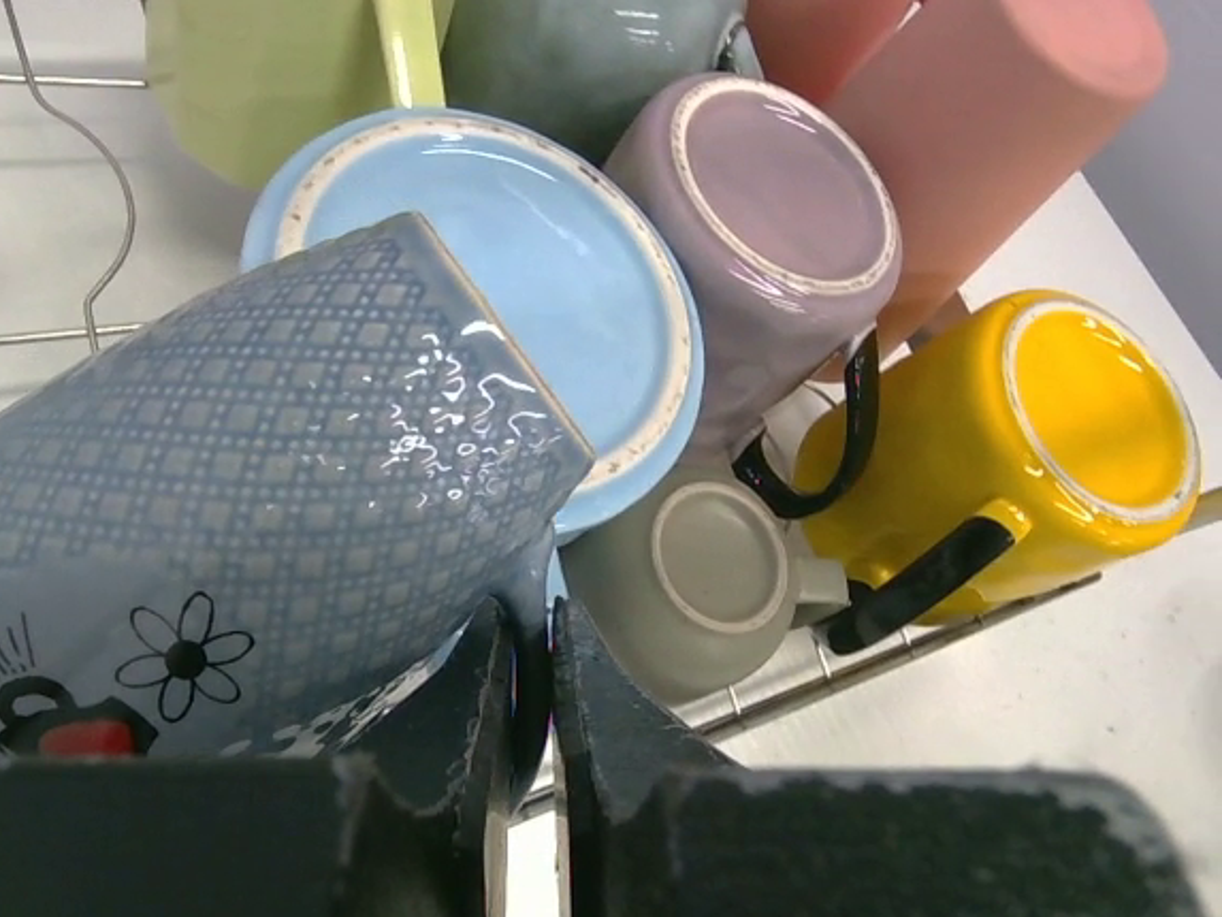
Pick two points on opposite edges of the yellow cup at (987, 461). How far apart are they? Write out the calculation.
Actual size ≈ 8.3 cm
Edges: (944, 332), (1031, 593)
Apparent size = √((1031 - 944)² + (593 - 332)²) = 275 px
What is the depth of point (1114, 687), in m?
0.390
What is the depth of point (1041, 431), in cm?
22.1
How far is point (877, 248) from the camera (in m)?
0.218
